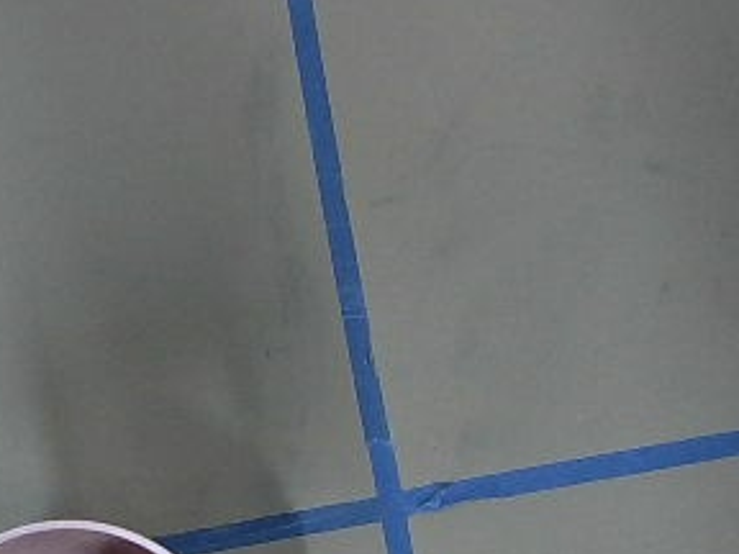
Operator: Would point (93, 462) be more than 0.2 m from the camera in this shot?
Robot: Yes
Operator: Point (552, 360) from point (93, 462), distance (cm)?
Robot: 18.4 cm
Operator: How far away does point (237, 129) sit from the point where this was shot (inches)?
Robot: 18.6 in
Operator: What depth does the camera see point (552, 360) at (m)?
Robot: 0.471 m
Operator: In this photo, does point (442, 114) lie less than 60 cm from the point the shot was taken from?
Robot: Yes
